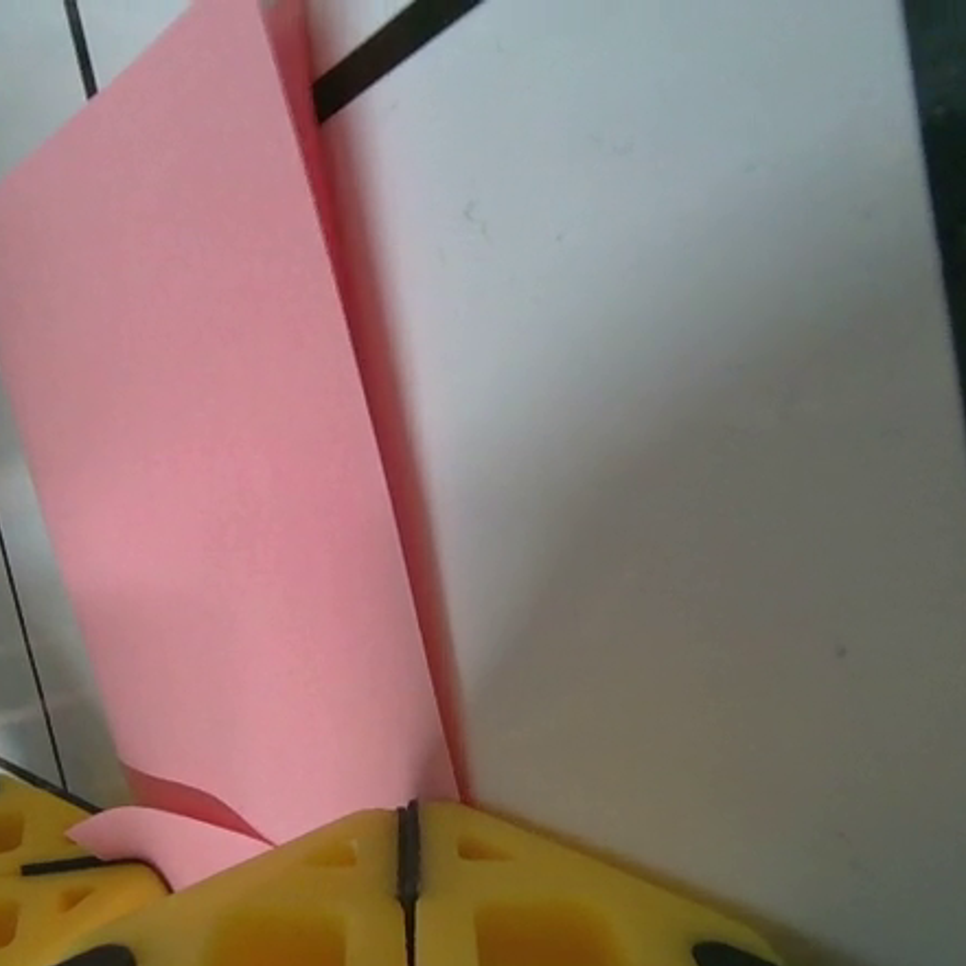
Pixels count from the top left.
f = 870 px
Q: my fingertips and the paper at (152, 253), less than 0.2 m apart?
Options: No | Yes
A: Yes
